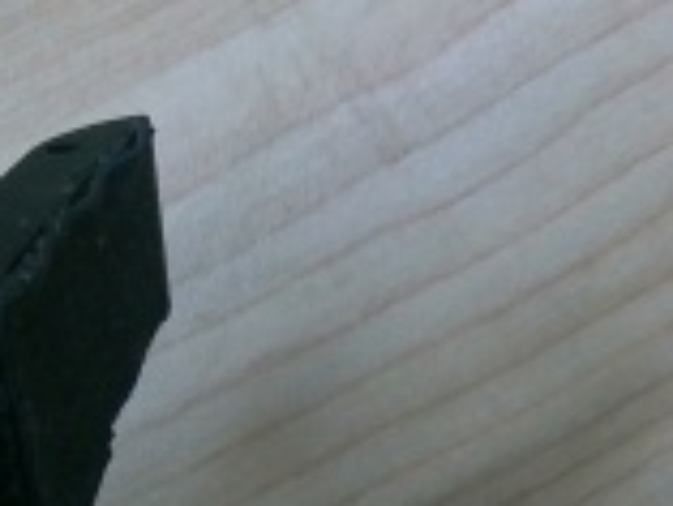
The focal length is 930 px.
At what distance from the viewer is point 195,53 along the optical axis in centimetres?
14.2

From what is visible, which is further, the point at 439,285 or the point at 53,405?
the point at 439,285

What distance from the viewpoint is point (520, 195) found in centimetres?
13.2

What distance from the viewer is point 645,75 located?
0.137 metres

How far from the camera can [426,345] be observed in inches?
4.97

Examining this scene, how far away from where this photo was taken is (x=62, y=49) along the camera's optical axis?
14.4 cm

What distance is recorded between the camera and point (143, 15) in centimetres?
14.5

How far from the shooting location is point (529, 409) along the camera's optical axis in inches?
4.84

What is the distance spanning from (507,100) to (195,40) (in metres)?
0.048

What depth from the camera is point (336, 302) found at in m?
0.129

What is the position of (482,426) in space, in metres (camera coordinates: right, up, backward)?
(0.019, -0.023, -0.123)

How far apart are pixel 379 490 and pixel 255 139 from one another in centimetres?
5.3

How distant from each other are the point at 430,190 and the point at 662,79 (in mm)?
40

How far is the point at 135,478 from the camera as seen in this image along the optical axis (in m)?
0.124

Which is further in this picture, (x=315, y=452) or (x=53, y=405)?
(x=315, y=452)

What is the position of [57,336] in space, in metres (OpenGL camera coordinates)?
(-0.023, -0.007, -0.081)

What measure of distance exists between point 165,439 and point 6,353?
0.180 ft

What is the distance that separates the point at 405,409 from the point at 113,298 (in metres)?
0.047

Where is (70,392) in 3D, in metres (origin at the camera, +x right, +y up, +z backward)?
(-0.023, -0.012, -0.083)

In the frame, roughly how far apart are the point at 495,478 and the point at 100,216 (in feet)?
0.203

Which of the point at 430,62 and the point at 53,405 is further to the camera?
the point at 430,62
